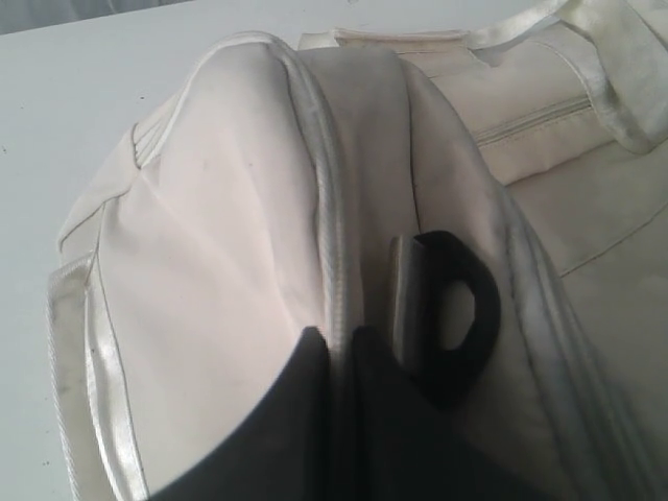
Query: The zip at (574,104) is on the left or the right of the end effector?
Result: right
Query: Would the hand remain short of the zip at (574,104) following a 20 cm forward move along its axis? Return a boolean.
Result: true
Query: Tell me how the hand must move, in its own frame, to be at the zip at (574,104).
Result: 16.2 cm right, 2.6 cm up, 25.6 cm forward
